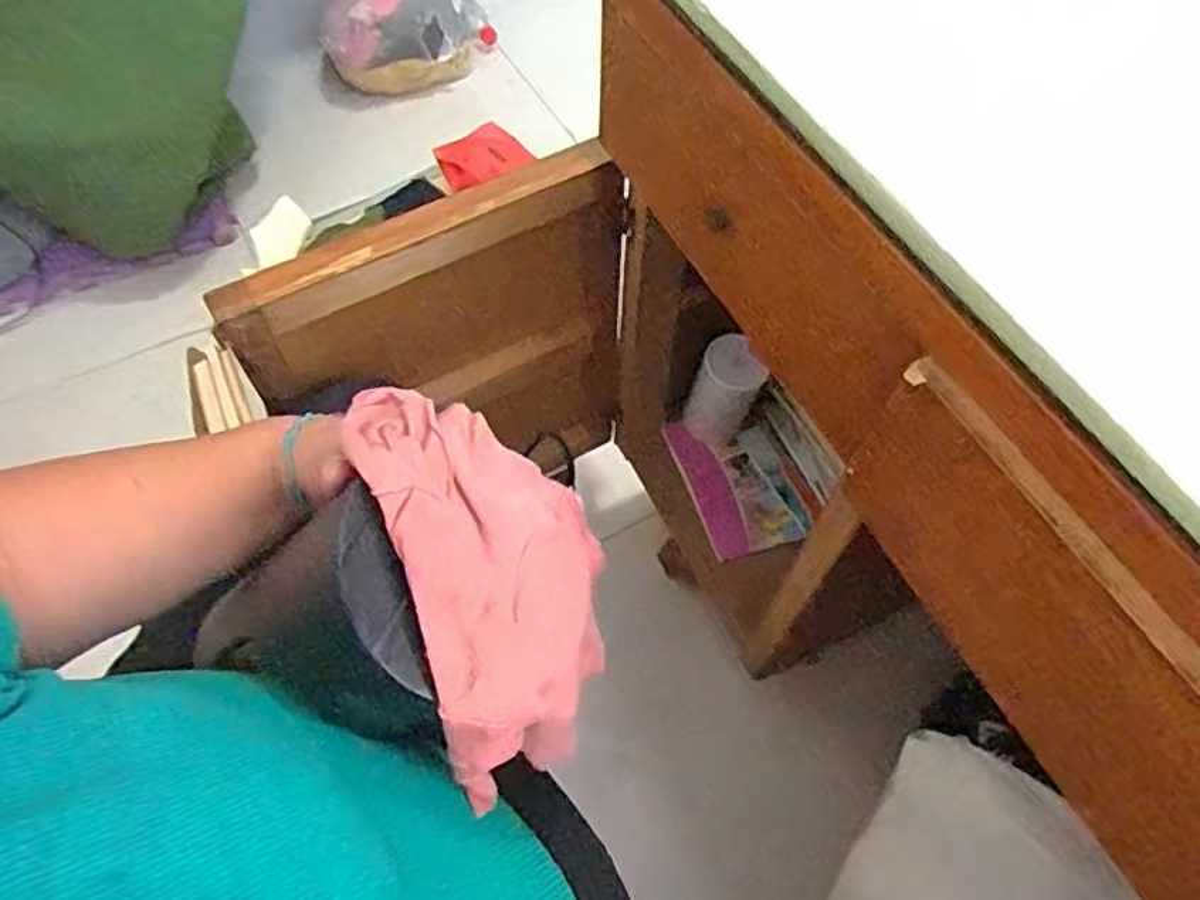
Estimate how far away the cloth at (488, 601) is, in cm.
35.0
